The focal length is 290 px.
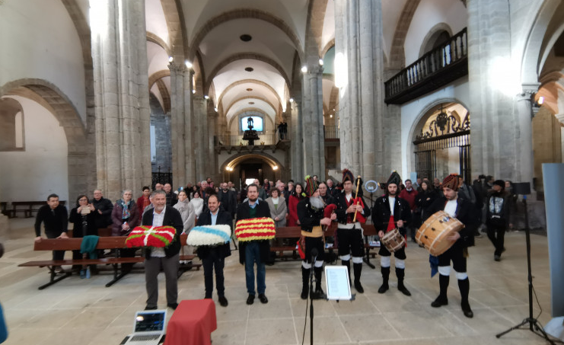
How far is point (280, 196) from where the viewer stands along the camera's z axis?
23.7 ft

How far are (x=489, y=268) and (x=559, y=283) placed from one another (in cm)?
261

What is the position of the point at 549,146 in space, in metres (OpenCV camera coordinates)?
(13.43, -1.30, 14.78)

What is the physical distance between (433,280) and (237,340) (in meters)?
3.47

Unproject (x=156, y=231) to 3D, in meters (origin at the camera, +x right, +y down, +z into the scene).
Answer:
(-1.66, 0.78, 3.86)

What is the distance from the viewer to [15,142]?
15253 mm

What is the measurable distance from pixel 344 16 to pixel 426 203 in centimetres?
590

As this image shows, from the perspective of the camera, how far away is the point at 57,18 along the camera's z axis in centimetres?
1269

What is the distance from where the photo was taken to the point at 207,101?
24091 millimetres

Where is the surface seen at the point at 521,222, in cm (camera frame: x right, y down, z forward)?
(677, 140, 831)

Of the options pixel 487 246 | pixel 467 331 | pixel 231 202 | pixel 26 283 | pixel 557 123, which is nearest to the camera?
pixel 467 331

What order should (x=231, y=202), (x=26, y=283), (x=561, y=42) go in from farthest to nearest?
1. (x=561, y=42)
2. (x=231, y=202)
3. (x=26, y=283)

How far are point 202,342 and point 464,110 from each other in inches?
771

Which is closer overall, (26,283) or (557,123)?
(26,283)

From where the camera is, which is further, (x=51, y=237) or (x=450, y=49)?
(x=450, y=49)

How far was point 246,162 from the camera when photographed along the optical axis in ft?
117

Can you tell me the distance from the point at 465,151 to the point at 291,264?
8.59 metres

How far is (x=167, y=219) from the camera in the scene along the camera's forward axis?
4.12m

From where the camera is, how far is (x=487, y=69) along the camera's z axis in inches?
329

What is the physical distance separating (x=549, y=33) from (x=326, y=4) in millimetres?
9777

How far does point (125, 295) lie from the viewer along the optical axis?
4.68 meters

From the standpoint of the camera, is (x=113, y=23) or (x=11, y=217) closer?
(x=113, y=23)

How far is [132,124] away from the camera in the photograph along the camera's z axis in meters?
8.08
